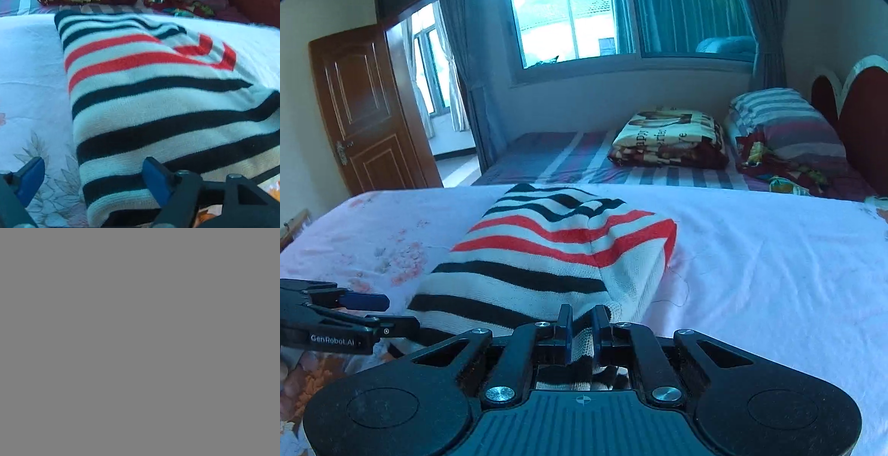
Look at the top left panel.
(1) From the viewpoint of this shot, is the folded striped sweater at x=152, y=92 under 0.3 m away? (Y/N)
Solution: Y
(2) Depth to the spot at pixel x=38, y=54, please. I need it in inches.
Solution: 11.3 in
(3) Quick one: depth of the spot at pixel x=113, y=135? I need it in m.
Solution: 0.173 m
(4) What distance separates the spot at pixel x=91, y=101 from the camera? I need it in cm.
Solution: 19.2 cm
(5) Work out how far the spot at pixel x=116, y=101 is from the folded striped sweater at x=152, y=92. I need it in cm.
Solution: 3.2 cm
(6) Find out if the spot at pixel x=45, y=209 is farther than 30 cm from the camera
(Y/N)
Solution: N
